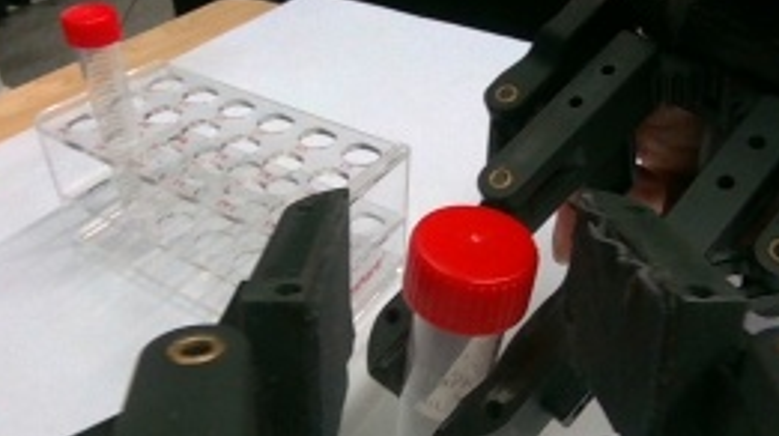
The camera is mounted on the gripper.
Question: Can I get the width of the red cap seen at [470, 252]?
Answer: 20 mm

